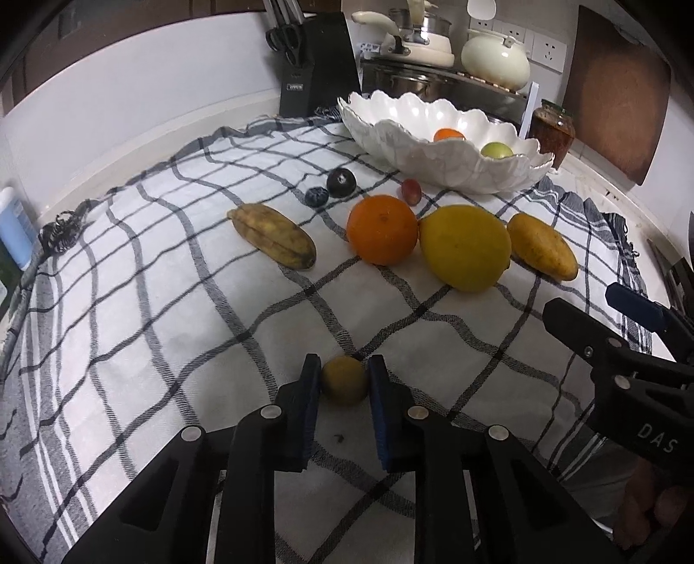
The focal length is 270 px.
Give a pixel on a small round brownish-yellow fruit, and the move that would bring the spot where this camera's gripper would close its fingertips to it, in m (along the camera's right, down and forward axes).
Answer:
[345,385], offset (0.001, 0.004, -0.021)

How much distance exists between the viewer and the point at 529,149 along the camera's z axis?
275 mm

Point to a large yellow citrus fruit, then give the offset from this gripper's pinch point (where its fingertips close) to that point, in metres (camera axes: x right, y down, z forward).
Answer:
(465, 247), offset (0.071, -0.062, 0.013)

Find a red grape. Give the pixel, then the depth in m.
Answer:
[411,189], 0.231 m

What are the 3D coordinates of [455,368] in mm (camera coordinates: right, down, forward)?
(62, 41, 136)

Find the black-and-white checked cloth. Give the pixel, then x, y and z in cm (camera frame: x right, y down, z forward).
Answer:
(152, 304), at (-13.7, 0.7, 15.5)

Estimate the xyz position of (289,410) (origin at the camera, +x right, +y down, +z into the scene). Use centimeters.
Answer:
(-1.7, 3.7, 7.8)

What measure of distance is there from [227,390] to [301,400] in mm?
64

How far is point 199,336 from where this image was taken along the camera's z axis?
143 mm

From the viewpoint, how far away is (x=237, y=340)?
142mm

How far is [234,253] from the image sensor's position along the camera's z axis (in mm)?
188

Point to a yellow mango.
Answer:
(542, 246)

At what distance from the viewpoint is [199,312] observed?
0.153 meters

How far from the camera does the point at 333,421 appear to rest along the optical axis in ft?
0.385

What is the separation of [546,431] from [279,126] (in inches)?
19.30

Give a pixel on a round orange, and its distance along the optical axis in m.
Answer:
[382,229], 0.160 m

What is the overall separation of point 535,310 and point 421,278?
0.095 meters

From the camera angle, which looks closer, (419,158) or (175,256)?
(175,256)

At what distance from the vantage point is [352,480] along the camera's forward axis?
3.91 inches

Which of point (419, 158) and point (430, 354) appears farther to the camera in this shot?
point (419, 158)

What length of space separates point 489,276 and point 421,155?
0.135 metres

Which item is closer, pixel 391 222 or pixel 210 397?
pixel 210 397

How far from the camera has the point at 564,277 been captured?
0.549ft
